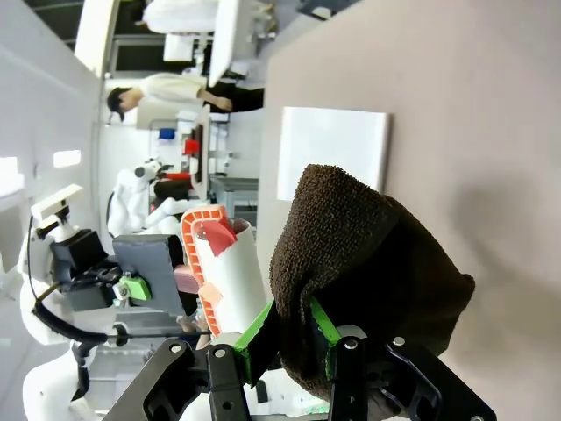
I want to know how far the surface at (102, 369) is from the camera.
139.2 in.

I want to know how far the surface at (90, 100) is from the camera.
172.6 in.

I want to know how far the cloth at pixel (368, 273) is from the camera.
6.0 in.

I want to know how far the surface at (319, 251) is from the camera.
5.1 in.

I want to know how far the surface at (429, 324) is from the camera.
6.3 in.

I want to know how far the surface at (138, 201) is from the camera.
73.0 in.

